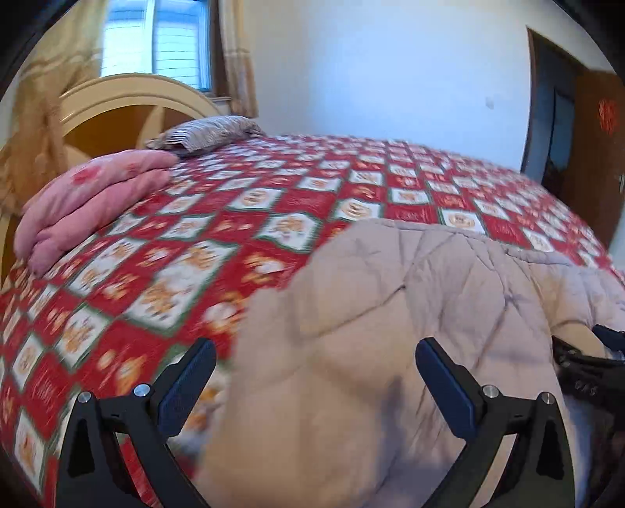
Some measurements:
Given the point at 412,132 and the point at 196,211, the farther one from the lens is the point at 412,132.
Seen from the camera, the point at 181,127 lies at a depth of 87.6 cm.
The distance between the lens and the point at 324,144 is 90.9 cm.
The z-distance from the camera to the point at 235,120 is 108.2 cm.
